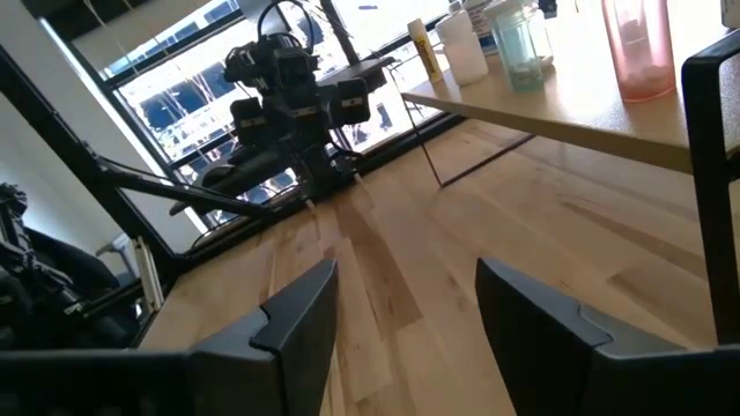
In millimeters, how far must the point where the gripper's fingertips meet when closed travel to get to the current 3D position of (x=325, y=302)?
34

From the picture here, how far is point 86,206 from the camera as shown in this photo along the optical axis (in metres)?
2.803

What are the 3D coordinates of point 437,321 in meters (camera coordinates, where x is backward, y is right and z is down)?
(-0.325, 0.052, 0.098)

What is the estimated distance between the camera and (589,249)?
316mm

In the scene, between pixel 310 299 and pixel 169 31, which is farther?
pixel 169 31

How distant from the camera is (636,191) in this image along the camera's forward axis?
13.72 inches

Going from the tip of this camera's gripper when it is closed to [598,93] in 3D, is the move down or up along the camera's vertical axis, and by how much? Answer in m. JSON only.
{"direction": "up", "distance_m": 0.083}

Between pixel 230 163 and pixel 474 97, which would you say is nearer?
pixel 474 97

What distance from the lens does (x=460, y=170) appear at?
560mm

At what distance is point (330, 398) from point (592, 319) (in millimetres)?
286

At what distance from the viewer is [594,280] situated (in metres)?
0.288

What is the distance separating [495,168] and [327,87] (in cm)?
26.0

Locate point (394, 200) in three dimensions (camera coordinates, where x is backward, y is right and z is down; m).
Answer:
(-0.581, 0.026, -0.013)

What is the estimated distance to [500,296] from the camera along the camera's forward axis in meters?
0.089

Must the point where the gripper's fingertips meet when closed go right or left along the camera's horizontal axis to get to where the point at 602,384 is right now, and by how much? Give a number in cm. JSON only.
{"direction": "right", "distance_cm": 2.3}

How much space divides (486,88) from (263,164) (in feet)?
2.696

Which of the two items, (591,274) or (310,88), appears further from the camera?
(310,88)

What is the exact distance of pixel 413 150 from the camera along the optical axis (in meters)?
0.736

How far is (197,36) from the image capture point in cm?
285.5

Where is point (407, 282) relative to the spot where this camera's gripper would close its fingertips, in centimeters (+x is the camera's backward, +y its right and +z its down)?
(-28.1, 2.0, 5.8)

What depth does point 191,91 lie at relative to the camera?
9.765ft

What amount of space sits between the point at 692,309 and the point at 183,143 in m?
3.435

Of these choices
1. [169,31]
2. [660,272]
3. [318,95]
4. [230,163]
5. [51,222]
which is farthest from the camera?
[169,31]

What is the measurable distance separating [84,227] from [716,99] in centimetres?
347.4

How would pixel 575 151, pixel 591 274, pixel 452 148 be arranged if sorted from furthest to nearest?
1. pixel 452 148
2. pixel 575 151
3. pixel 591 274

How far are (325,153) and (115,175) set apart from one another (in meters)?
0.370

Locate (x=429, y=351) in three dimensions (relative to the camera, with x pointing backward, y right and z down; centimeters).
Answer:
(-30.2, 4.2, 11.6)
